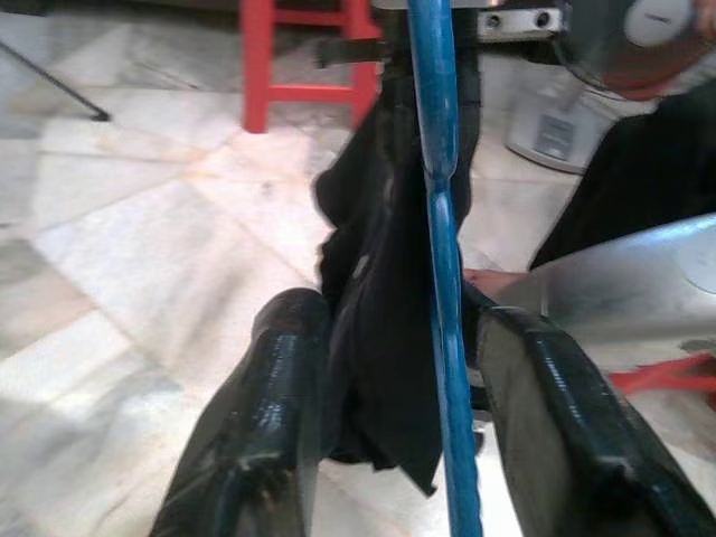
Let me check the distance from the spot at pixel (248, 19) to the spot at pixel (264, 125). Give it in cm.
26.4 centimetres
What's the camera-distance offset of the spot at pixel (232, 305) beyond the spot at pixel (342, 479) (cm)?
13.7 centimetres
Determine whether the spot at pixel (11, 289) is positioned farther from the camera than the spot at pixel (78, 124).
no
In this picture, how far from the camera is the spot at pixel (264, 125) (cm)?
113.3 centimetres
